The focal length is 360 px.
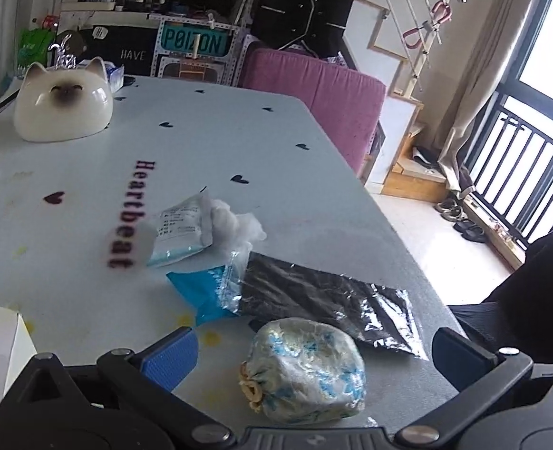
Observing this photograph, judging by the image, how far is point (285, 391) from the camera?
0.202 m

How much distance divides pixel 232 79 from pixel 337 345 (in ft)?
5.586

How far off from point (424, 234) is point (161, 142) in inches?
75.43

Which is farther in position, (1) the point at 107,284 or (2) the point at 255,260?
(2) the point at 255,260

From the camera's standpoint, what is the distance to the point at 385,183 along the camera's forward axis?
2311 millimetres

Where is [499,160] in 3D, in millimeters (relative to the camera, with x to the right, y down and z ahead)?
(1643, -510, 2236)

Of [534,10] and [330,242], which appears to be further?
[534,10]

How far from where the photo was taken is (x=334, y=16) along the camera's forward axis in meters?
1.539

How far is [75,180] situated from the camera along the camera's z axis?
0.396 meters

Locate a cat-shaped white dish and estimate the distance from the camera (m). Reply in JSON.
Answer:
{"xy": [62, 107], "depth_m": 0.437}

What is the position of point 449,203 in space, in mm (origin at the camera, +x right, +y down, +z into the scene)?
(1296, -174, 2450)

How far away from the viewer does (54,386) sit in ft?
0.233

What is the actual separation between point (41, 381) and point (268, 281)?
0.846ft

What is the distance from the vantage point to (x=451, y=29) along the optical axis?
209.9 centimetres

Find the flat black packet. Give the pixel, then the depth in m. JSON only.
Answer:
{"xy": [330, 300], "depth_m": 0.324}

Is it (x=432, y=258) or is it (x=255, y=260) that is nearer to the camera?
(x=255, y=260)

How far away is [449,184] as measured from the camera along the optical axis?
2.396m

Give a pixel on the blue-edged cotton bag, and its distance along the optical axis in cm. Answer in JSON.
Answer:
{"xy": [208, 243], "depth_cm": 31.1}

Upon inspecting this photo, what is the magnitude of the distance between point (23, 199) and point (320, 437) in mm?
428

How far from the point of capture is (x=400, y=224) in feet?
6.883

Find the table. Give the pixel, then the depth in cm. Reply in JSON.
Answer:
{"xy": [230, 138], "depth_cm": 60.1}
